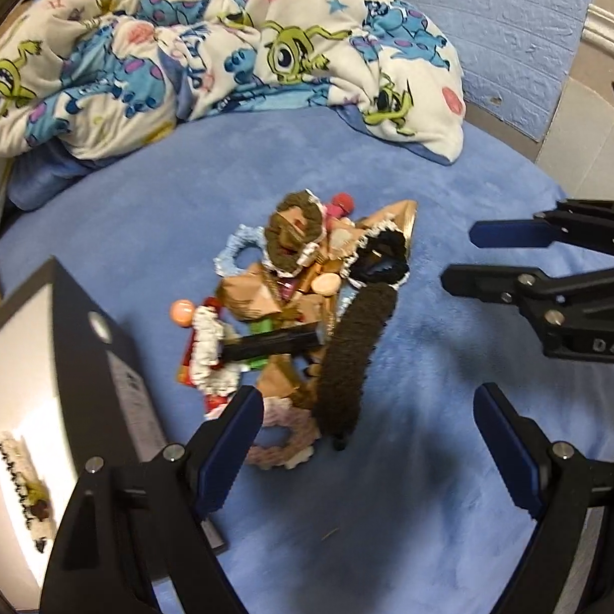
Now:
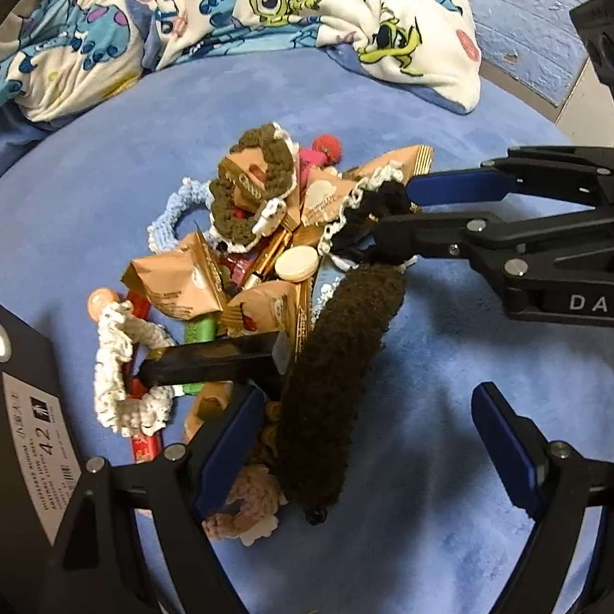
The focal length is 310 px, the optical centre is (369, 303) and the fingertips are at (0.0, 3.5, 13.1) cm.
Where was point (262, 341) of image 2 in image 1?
[307, 328]
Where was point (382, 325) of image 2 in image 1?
[381, 320]
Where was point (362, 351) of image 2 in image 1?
[369, 337]
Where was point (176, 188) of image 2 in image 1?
[232, 231]
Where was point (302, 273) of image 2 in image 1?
[330, 290]
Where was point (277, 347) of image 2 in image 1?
[318, 329]
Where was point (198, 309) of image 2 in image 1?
[264, 311]
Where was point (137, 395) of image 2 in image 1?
[216, 369]
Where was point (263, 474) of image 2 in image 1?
[307, 414]
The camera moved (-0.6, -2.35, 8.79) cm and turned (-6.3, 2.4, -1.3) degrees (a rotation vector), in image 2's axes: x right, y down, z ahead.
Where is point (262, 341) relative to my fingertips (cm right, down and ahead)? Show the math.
In image 1: (307, 328)
Lens distortion: small
Without the rotation = (307, 328) rotated by (6.3, -2.4, 1.3) degrees = (293, 292)
Shift in y = 292 − 341 = -49 px
Pixels from centre = 292 − 303 = -11 px
Depth = (focal length × move down − pixels from centre × move ahead) ÷ shift = (310 × (-2.35) − (-11) × 8.79) ÷ (-49) = (-728.5 − (-96.69)) ÷ (-49) = -631.81 ÷ (-49) = 12.9 cm
Right of the camera ≈ -4.7 cm
Down from the camera ≈ 1.7 cm
From the fingertips = (right, down, depth) − fingertips = (-4.7, 1.7, 12.9) − (0.0, 3.5, 13.1) = (-4.7, -1.8, -0.2) cm
Between the fingers? maybe
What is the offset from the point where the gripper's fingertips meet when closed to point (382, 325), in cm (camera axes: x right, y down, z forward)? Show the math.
In image 1: (381, 320)
Lens distortion: small
Without the rotation = (381, 320) rotated by (6.3, -2.4, 1.3) degrees = (368, 286)
Shift in y = 286 − 325 = -39 px
Pixels from centre = 286 − 303 = -17 px
Depth = (focal length × move down − pixels from centre × move ahead) ÷ shift = (310 × (-2.35) − (-17) × 8.79) ÷ (-39) = (-728.5 − (-149.43)) ÷ (-39) = -579.07 ÷ (-39) = 14.8 cm
Right of the camera = (x − centre x) × depth ÷ focal length = (382 − 369) × 14.8 ÷ 310 = 0.6 cm
Down from the camera = (y − centre y) × depth ÷ focal length = (325 − 303) × 14.8 ÷ 310 = 1.1 cm
From the fingertips = (right, down, depth) − fingertips = (0.6, 1.1, 14.8) − (0.0, 3.5, 13.1) = (0.6, -2.4, 1.7) cm
Between the fingers? no
